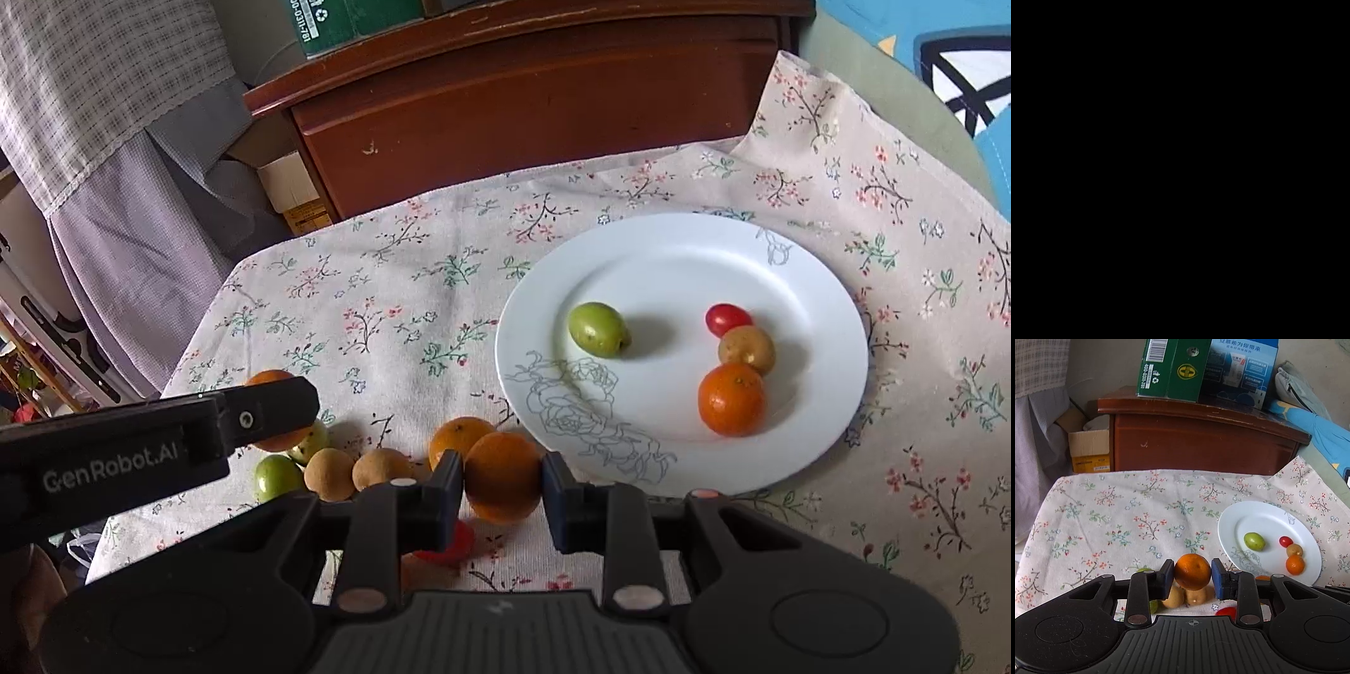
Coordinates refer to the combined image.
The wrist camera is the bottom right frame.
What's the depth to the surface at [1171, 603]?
19.1 cm

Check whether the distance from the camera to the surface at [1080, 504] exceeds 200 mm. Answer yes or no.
yes

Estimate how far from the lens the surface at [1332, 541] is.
31.9 cm

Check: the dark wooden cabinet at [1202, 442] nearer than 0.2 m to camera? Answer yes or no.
no

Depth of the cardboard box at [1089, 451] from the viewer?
47.2 cm

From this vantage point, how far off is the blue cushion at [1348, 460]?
28.5 cm

